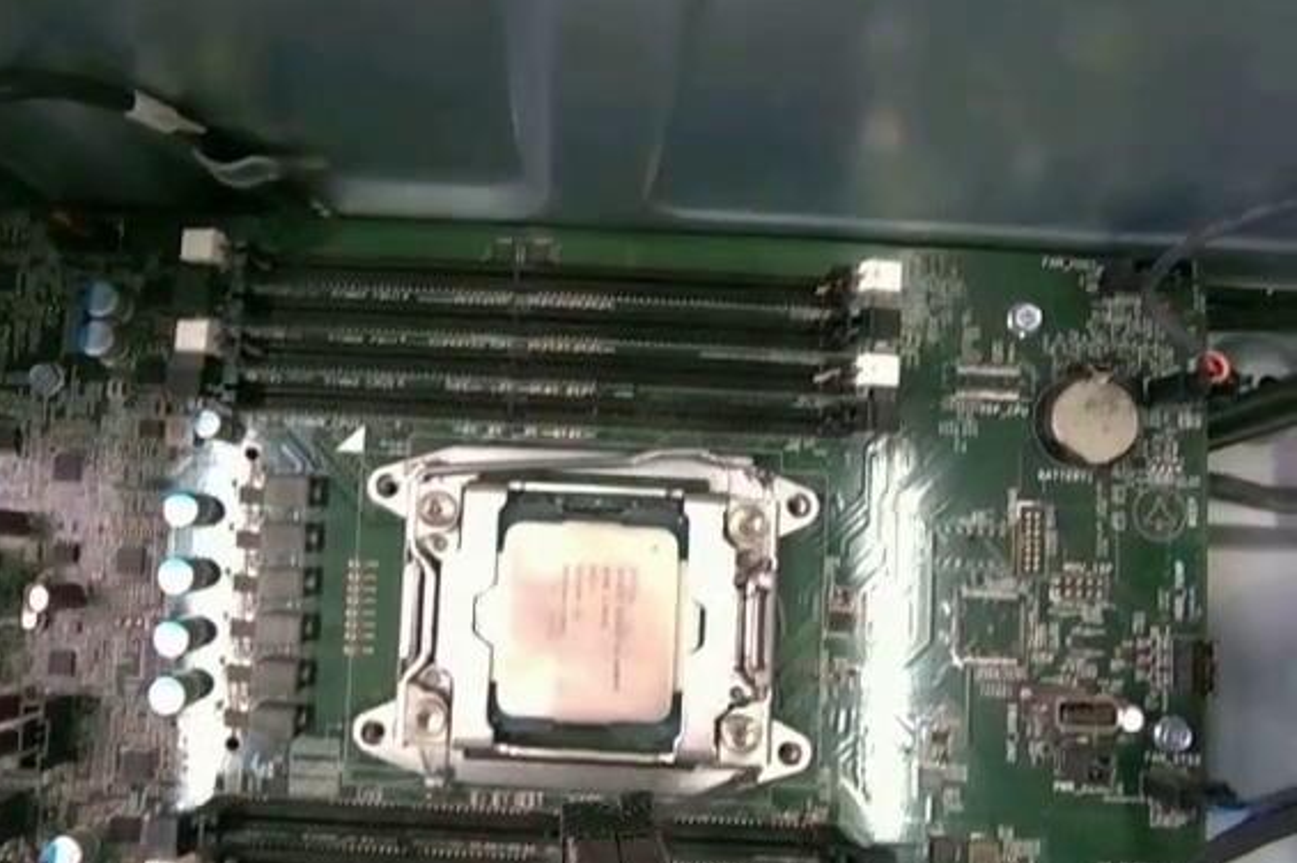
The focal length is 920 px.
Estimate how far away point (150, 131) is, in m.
0.178
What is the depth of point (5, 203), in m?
0.214
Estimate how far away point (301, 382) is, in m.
0.210
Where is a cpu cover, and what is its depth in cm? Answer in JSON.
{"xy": [584, 478], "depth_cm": 20.7}
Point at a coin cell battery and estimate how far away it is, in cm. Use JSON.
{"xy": [1084, 411], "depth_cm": 20.5}
